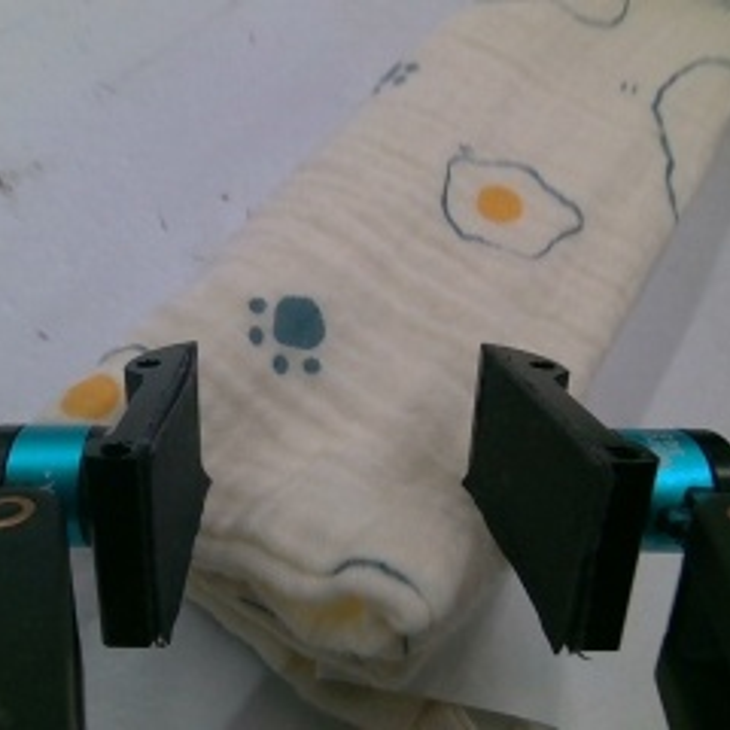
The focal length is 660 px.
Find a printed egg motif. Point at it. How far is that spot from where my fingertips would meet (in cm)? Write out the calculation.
Where the fingertips would meet: pixel (330, 408), depth ~ 11.4 cm
Printed egg motif: pixel (509, 214), depth ~ 14.2 cm
Forward = object depth - fingertip depth = 14.2 - 11.4 = 2.8 cm
Right of the fingertips ~ 4.1 cm
Down from the fingertips ~ -4.0 cm
Total distance = sqrt(forward**2 + right**2 + down**2) = sqrt(2.8**2 + 4.1**2 + (-4.0)**2) = 6.4 cm
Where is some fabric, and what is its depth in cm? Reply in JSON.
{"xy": [469, 226], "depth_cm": 13.9}
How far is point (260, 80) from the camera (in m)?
0.183
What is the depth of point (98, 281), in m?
0.143
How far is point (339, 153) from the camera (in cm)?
14.6
